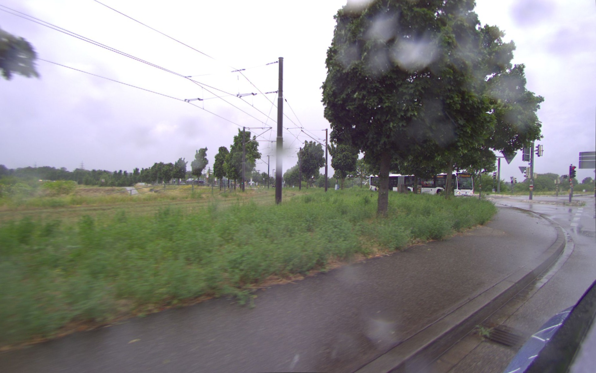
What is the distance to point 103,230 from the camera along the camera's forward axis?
19.6 ft

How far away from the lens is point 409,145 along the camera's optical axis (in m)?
8.23

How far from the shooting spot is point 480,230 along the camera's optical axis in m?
8.28

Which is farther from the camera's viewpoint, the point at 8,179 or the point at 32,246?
the point at 8,179

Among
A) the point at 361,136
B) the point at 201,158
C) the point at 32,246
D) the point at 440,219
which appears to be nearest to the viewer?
the point at 32,246

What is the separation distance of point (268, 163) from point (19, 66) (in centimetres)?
6290

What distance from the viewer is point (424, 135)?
7905 mm

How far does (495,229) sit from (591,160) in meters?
56.9

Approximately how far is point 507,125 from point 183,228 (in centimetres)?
1647

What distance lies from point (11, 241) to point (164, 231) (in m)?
2.35

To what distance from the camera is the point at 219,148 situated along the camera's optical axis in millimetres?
59303

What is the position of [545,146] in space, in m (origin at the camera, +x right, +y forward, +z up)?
(28.86, 35.33, 4.00)

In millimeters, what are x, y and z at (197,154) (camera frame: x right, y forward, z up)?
(-22567, 72333, 6375)

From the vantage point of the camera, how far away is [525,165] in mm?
33669

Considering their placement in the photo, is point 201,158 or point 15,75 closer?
point 15,75

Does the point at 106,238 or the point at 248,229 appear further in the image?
the point at 248,229

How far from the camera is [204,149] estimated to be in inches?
2869

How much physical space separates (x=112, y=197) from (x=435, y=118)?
15.8 metres

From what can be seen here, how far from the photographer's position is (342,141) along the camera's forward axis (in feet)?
32.1

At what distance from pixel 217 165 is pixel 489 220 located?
2058 inches

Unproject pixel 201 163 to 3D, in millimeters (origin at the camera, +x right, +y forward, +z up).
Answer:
(-21560, 72143, 4496)

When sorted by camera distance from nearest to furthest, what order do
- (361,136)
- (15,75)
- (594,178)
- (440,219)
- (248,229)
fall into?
(15,75) → (248,229) → (440,219) → (361,136) → (594,178)

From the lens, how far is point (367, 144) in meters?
9.06
